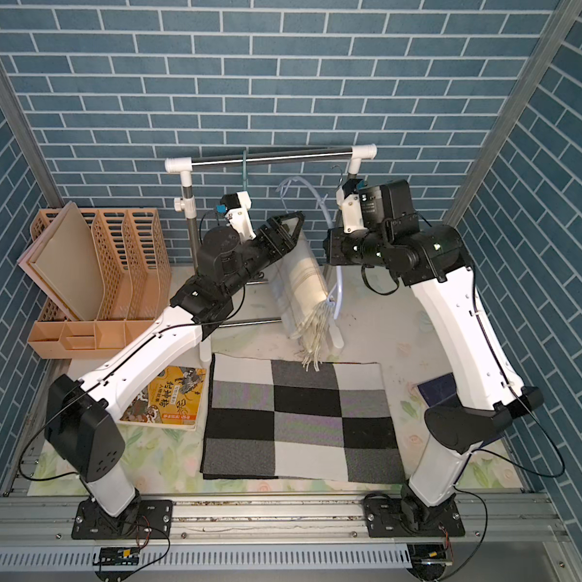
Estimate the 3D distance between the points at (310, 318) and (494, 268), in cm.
54.8
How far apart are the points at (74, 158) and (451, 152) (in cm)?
101.6
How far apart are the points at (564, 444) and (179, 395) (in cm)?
85.4
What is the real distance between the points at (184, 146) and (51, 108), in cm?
32.6
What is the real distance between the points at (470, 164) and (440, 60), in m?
0.317
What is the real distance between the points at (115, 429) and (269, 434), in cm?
49.6
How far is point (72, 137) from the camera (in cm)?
92.4
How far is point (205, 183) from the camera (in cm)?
103.0
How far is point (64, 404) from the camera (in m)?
0.474
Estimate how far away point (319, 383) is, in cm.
94.5
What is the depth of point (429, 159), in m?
0.975
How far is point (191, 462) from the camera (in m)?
0.829
